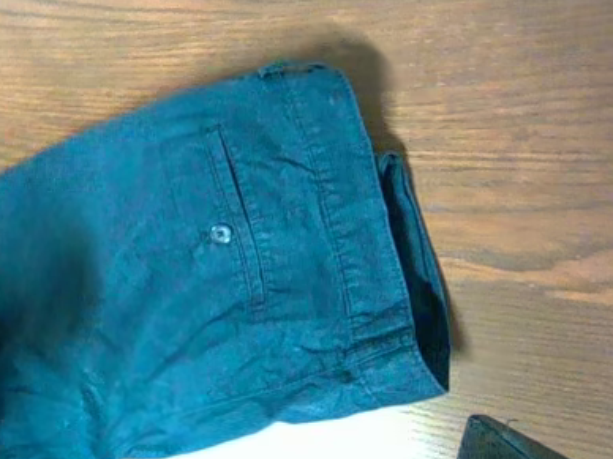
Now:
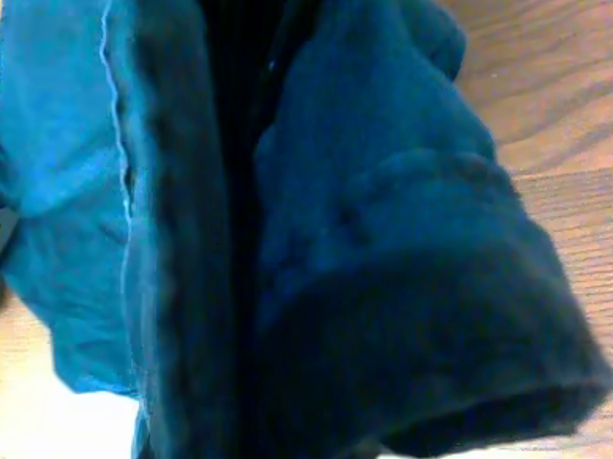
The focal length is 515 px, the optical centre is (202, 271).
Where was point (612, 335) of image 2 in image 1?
out of view
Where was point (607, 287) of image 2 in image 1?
out of view
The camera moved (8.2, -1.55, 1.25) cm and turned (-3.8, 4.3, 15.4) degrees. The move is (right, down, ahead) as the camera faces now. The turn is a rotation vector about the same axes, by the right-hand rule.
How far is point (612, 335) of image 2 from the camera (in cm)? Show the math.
In image 1: out of view, so can't triangulate
Depth by eye ≈ 29.2 cm
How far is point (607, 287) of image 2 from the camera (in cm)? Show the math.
In image 1: out of view, so can't triangulate
Depth by eye ≈ 28.9 cm
